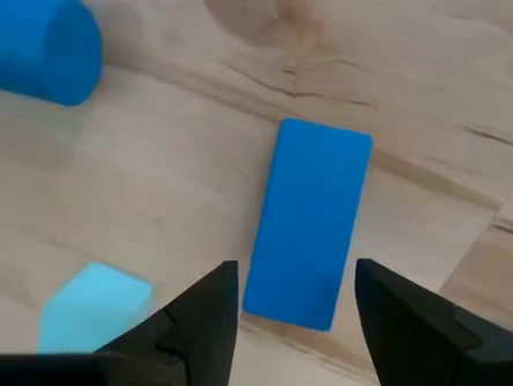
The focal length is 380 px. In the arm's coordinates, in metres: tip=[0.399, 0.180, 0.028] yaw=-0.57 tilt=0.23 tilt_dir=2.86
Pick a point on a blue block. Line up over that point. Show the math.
Blue block: pixel (322, 152)
Going straight down, the gripper lands at: (307, 256)
Gap right in the picture ≈ 0.001 m
Gap up in the picture ≈ 0.029 m
Picture right, in the arm's axes = (cos(yaw), sin(yaw)) = (cos(-0.57), sin(-0.57)) = (0.842, -0.540)
Picture up, in the arm's axes = (-sin(yaw), cos(yaw)) = (0.540, 0.842)
Move = gap right × picture right + gap up × picture up = 0.001 × (0.842, -0.540) + 0.029 × (0.540, 0.842) = (0.017, 0.024) m
New position = tip + move = (0.399, 0.180) + (0.017, 0.024) = (0.416, 0.204) m
Length of the move = √(0.017² + 0.024²) = 0.029 m
Lined up before moving (within 0.02 m)? 0.029 ≥ 0.02, so no
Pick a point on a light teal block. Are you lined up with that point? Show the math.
Light teal block: pixel (100, 304)
Going straight down, the gripper lands at: (307, 256)
Gap right in the picture ≈ -0.080 m
Gap up in the picture ≈ -0.032 m
Picture right, in the arm's axes = (cos(yaw), sin(yaw)) = (cos(-0.57), sin(-0.57)) = (0.842, -0.540)
Picture up, in the arm's axes = (-sin(yaw), cos(yaw)) = (0.540, 0.842)
Move = gap right × picture right + gap up × picture up = -0.080 × (0.842, -0.540) + (-0.032) × (0.540, 0.842) = (-0.085, 0.016) m
New position = tip + move = (0.399, 0.180) + (-0.085, 0.016) = (0.314, 0.196) m
Length of the move = √((-0.085)² + 0.016²) = 0.086 m
Lined up (within 0.02 m)? 0.086 ≥ 0.02, so no
